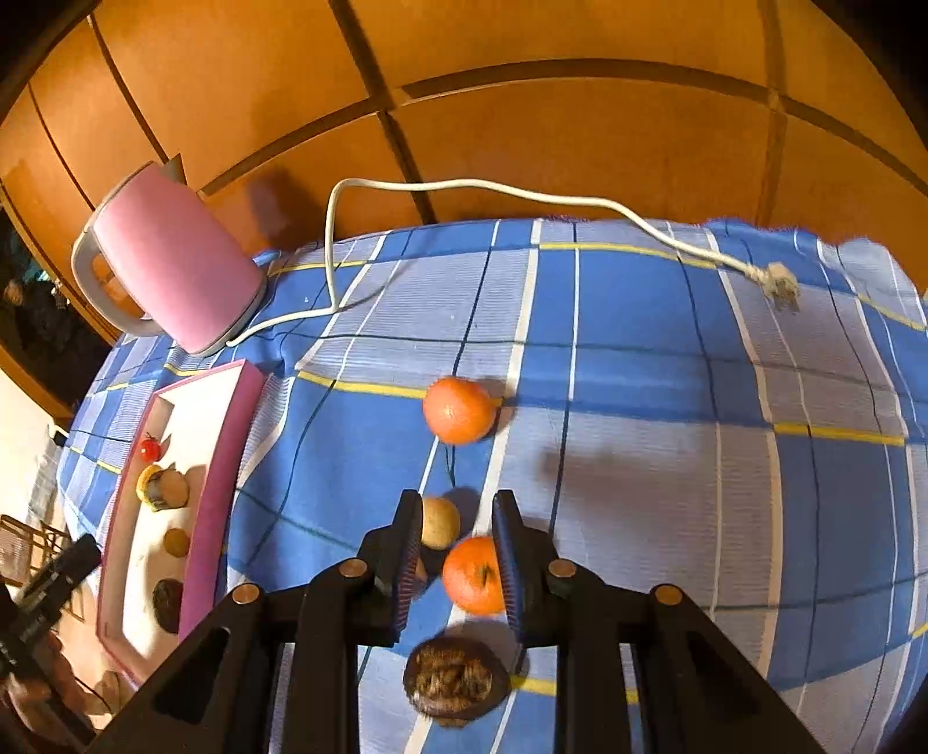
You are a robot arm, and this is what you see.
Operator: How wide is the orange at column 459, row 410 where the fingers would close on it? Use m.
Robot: 0.042 m
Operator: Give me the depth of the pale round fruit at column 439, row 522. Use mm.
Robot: 171 mm
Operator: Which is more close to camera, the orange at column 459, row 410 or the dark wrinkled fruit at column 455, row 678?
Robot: the dark wrinkled fruit
